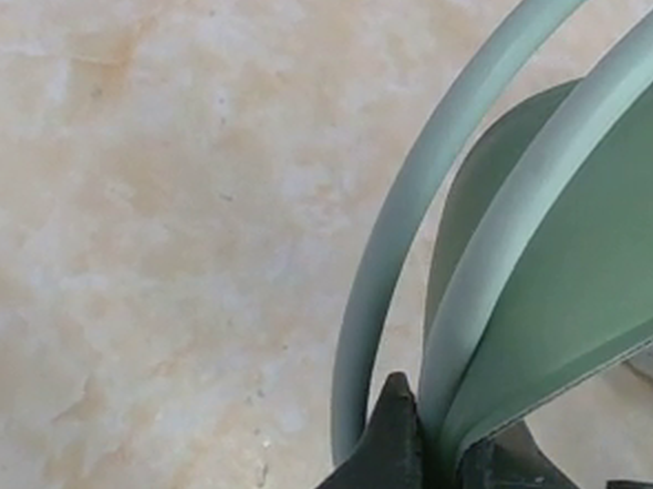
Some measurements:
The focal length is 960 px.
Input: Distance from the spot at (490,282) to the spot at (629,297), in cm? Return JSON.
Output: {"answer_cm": 1.7}
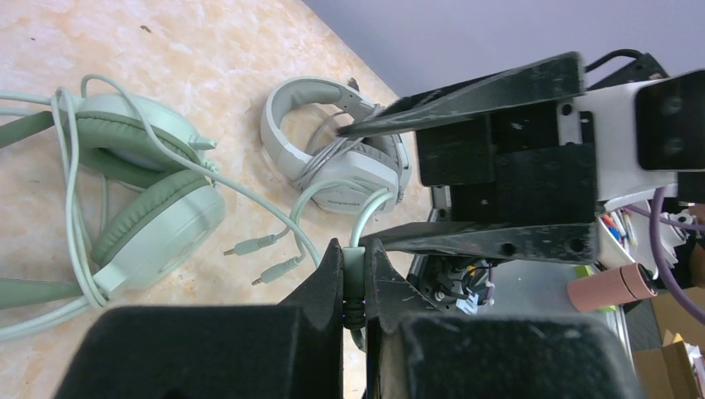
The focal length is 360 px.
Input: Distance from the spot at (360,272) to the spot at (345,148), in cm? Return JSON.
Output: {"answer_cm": 28.6}
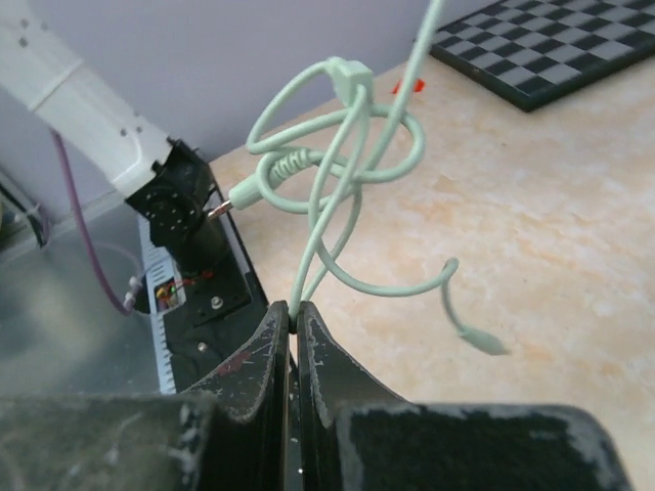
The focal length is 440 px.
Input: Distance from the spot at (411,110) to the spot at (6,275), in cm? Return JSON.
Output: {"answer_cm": 68.0}
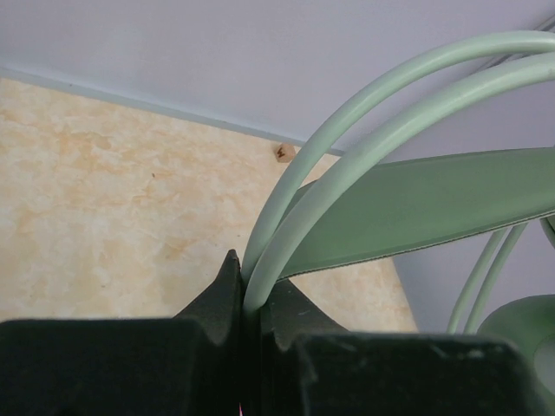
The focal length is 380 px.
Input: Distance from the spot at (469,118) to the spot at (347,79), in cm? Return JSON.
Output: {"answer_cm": 30.7}
